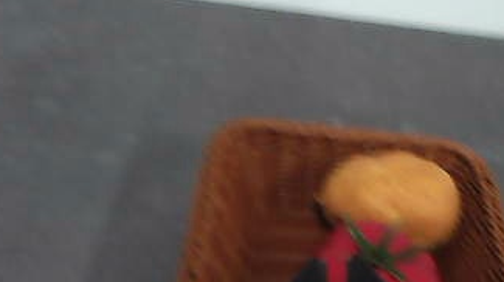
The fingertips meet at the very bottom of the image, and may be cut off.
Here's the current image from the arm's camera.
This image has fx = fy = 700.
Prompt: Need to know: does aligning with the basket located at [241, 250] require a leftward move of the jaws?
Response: yes

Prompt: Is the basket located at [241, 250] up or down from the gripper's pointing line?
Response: Go down.

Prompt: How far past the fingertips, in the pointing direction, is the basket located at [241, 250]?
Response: That'd be 28.1 centimeters.

